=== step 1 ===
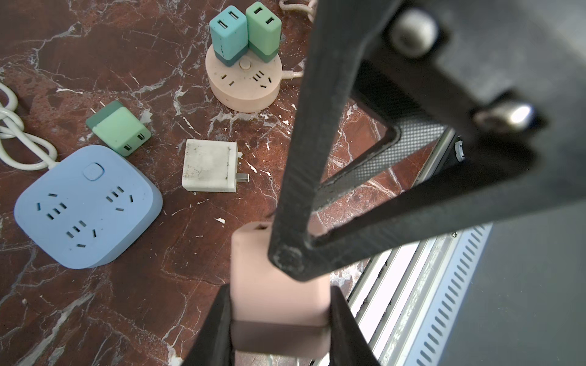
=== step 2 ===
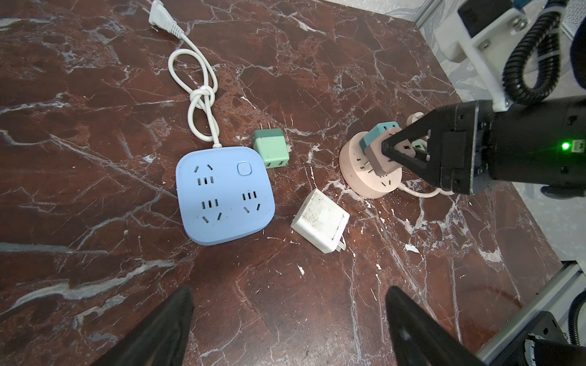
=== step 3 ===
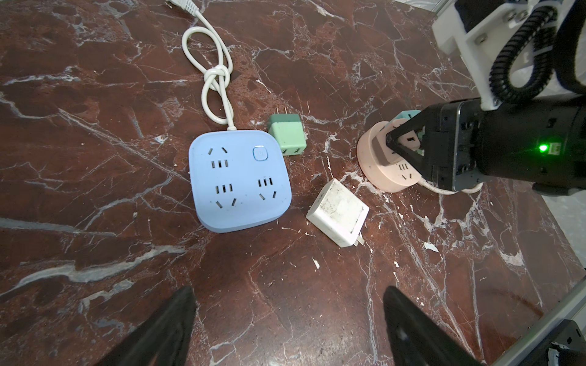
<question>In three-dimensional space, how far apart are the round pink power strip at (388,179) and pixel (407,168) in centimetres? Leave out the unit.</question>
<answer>4.2</answer>
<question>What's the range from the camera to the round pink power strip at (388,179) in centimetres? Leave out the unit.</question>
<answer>28.3</answer>
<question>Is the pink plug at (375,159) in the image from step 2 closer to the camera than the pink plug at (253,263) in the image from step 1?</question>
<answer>no</answer>
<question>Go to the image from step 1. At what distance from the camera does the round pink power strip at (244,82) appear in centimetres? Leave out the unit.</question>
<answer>27.0</answer>
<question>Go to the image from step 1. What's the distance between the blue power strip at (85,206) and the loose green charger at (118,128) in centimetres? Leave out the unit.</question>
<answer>8.3</answer>
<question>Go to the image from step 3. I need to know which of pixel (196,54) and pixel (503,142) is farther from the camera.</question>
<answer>pixel (196,54)</answer>
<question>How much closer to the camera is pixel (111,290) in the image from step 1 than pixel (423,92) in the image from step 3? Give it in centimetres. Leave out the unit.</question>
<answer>22.7</answer>
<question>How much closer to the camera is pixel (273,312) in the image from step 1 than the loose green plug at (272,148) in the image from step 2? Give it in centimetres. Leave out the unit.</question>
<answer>19.4</answer>
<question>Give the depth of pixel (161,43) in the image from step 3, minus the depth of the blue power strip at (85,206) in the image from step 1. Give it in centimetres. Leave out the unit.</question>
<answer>6.5</answer>
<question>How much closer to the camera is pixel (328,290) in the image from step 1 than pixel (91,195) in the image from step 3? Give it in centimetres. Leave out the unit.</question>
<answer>11.1</answer>
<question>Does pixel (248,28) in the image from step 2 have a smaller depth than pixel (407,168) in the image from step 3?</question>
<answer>no</answer>
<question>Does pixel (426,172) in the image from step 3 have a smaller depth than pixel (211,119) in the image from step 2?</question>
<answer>yes</answer>
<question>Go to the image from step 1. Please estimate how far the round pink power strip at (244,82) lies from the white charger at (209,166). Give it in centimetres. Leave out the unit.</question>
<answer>11.5</answer>
